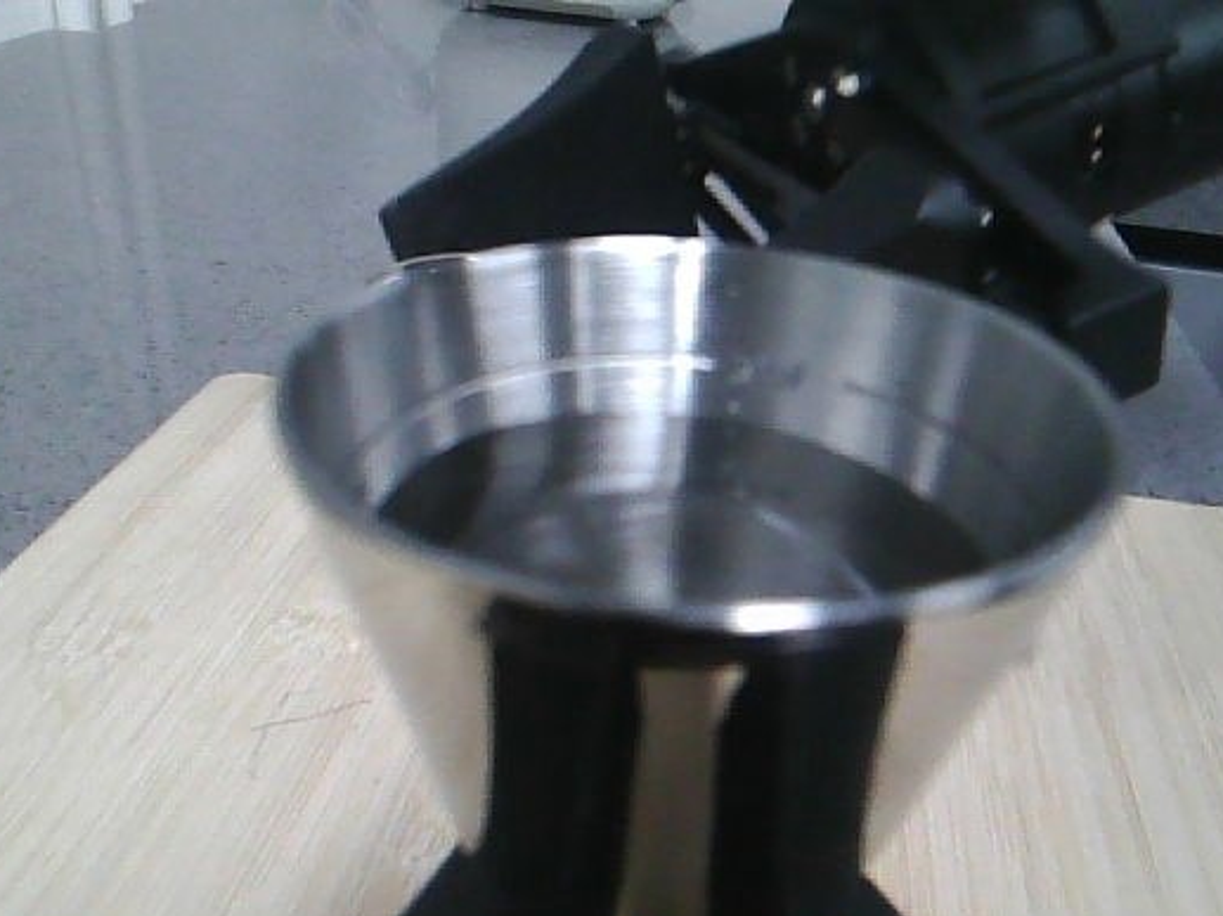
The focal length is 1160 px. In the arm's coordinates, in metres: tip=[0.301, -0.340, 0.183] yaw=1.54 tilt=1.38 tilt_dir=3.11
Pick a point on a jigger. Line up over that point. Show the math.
Jigger: pixel (696, 453)
Spot straight below the gripper: (645, 852)
Offset right in the image ≈ 0.001 m
Offset up in the image ≈ -0.006 m (measured in the arm's xy plane; from this camera angle, the point appears above the landing spot)
Image right, in the arm's axes = (cos(yaw), sin(yaw)) = (cos(1.54), sin(1.54)) = (0.031, 1.000)
Image up, in the arm's axes = (-sin(yaw), cos(yaw)) = (-1.000, 0.031)
Move = offset right × image right + offset up × image up = 0.001 × (0.031, 1.000) + (-0.006) × (-1.000, 0.031) = (0.006, 0.001) m
Target = tip + move = (0.301, -0.340) + (0.006, 0.001) = (0.307, -0.339) m
Length of the move = √(0.006² + 0.001²) = 0.006 m
Lined up to begin with (within 0.02 m)? 0.006 < 0.02, so yes
